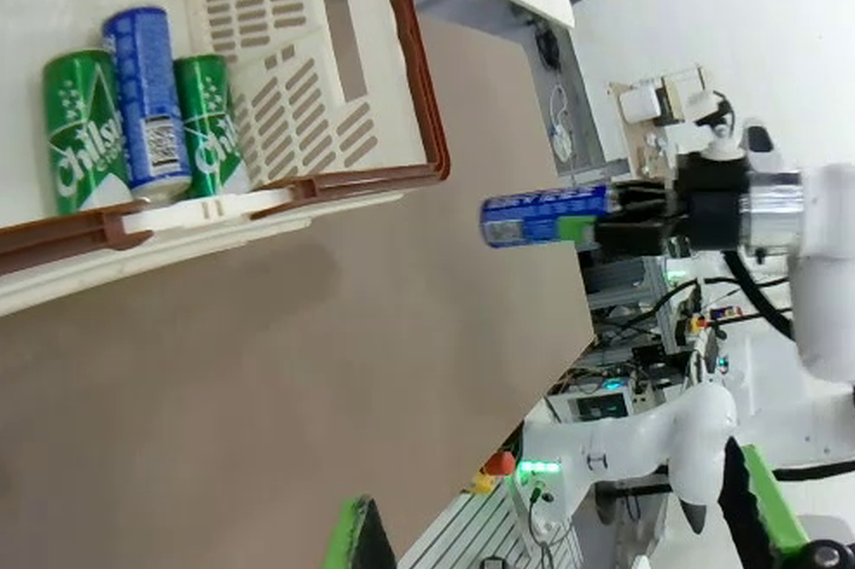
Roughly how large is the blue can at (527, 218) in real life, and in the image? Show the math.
Real span: about 12.6 cm
Edges: (480, 223), (609, 212)
Span in pixels = sqrt((609 - 480)^2 + (223 - 212)^2) = 129 px
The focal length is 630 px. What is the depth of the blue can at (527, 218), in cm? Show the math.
Distance from the camera = focal length * real span / span in pixels = 630 * 12.6 / 129 = 61.5 cm
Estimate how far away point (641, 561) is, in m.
1.430
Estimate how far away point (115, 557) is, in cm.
32.7
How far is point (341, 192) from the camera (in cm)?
29.6
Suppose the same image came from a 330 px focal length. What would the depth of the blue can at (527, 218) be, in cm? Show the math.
Distance from the camera = focal length * real span / span in pixels = 330 * 12.6 / 129 = 32.2 cm
